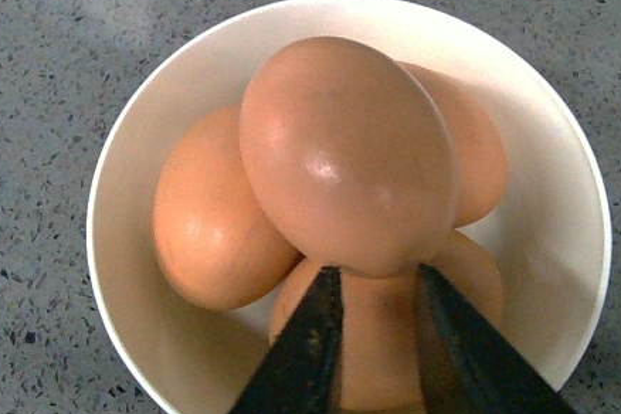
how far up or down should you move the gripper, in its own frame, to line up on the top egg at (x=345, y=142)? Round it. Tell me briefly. The gripper should go 2 centimeters up.
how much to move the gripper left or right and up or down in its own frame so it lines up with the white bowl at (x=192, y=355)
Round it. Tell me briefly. Shift 4 centimeters left and 3 centimeters down.
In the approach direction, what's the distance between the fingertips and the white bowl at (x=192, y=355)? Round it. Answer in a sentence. The gripper's remaining advance to be level with the white bowl at (x=192, y=355) is 1 centimeter.
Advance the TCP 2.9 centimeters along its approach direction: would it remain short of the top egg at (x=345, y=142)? No.
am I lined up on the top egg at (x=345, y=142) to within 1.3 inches Yes.
